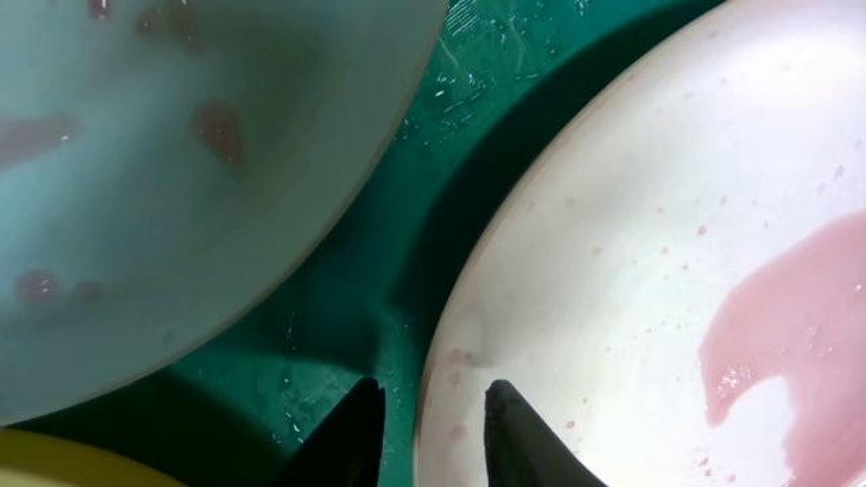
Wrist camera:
Fingertips to the white plate at (650, 203), what's the distance? Give it in centimeters. Round it. Around 7 cm.
